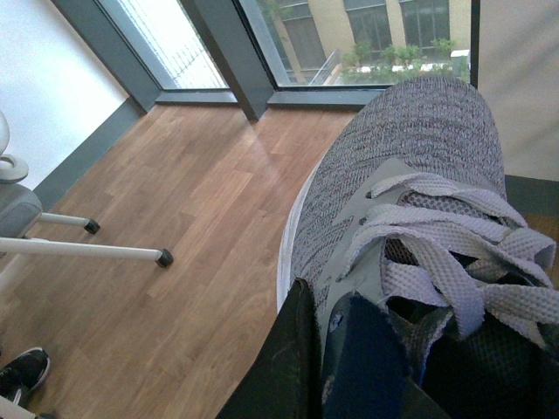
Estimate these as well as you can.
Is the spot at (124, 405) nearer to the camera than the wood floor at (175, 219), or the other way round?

spot at (124, 405)

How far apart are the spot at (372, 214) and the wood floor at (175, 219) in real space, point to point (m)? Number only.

1.140

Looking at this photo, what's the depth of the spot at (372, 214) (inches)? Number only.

3.5

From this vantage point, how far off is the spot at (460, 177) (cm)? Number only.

11.3

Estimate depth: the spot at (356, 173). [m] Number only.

0.130

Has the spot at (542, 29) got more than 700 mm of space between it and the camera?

No

